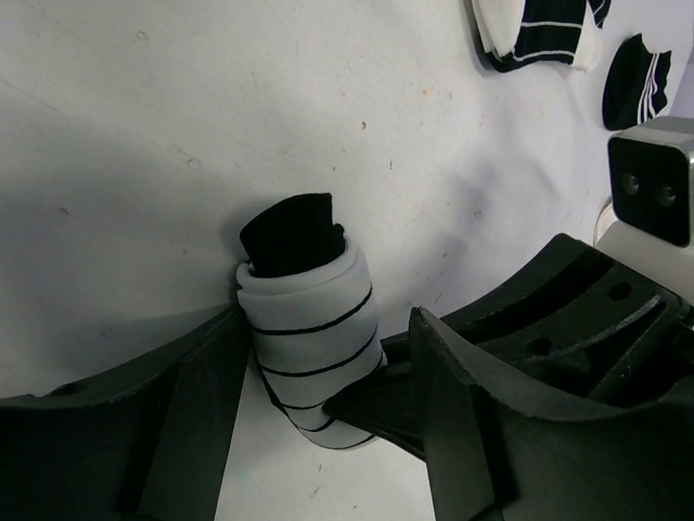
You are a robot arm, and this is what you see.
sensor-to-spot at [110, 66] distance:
10.3 centimeters
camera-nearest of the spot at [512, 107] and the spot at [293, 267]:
The spot at [293, 267]
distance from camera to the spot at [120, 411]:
6.5 centimeters
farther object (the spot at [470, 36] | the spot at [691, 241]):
The spot at [470, 36]
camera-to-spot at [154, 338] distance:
13.0 centimeters
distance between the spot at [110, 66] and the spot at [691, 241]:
19.9 centimeters
